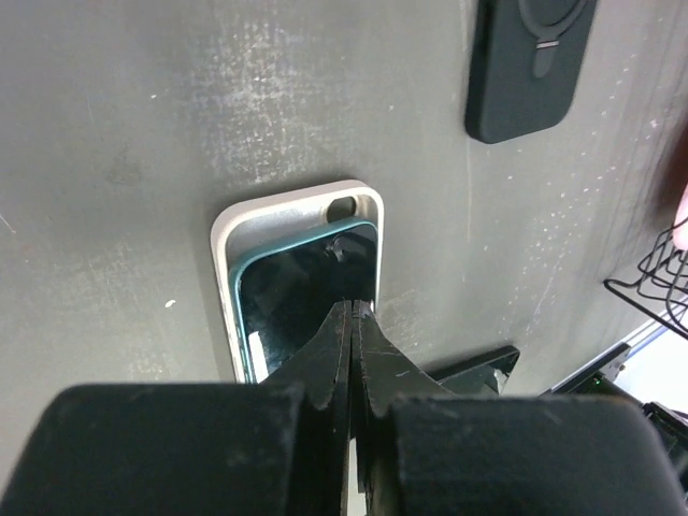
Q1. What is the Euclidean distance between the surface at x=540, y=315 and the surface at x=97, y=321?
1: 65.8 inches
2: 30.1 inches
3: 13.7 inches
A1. 3

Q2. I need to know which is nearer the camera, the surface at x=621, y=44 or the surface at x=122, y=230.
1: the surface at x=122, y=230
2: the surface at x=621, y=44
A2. 1

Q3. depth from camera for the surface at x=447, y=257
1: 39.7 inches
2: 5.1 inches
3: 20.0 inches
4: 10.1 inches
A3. 4

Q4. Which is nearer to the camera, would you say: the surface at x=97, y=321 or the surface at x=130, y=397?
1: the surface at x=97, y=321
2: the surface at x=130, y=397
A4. 2

